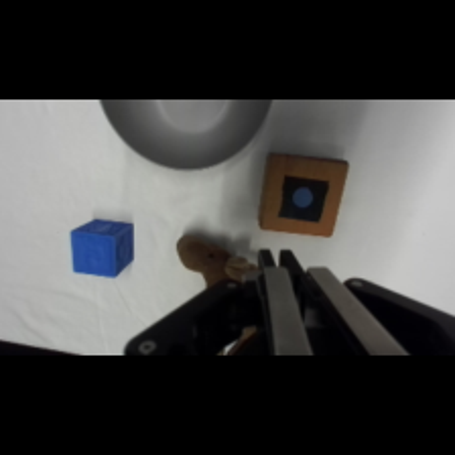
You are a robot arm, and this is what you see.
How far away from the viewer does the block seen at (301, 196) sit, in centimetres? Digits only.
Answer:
28.6
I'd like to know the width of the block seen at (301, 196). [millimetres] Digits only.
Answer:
89
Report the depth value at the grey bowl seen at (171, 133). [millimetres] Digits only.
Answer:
299
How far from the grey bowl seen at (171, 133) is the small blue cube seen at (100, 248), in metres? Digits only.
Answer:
0.168
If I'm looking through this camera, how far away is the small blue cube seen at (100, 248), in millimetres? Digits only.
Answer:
305
